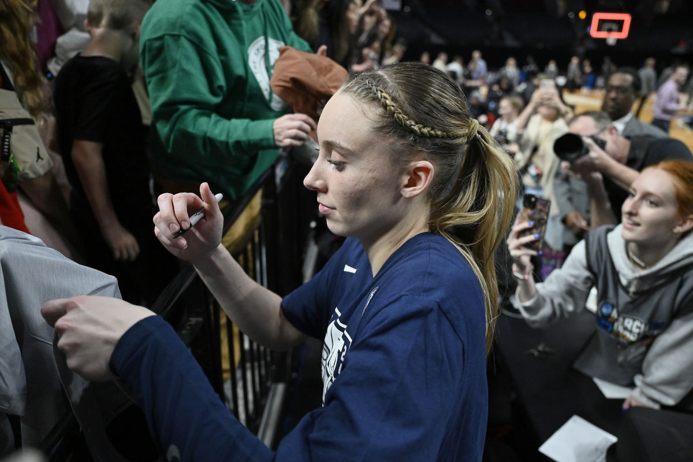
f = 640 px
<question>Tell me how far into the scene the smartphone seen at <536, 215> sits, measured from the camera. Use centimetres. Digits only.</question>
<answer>169.1</answer>
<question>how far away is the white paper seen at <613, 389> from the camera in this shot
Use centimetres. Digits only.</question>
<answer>183.7</answer>
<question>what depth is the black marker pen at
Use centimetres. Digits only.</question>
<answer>112.3</answer>
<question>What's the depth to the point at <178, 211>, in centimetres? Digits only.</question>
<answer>108.5</answer>
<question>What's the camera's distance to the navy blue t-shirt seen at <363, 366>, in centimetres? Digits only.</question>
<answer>95.1</answer>
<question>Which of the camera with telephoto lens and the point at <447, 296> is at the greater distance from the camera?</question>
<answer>camera with telephoto lens</answer>
